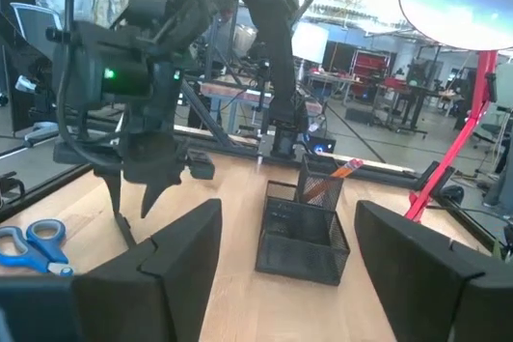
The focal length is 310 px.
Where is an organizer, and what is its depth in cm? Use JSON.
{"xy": [303, 249], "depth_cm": 38.2}
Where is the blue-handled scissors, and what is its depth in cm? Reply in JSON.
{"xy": [41, 256], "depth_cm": 34.5}
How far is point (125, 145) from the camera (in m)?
0.350
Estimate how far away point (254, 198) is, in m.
0.592
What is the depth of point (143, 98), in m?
0.319
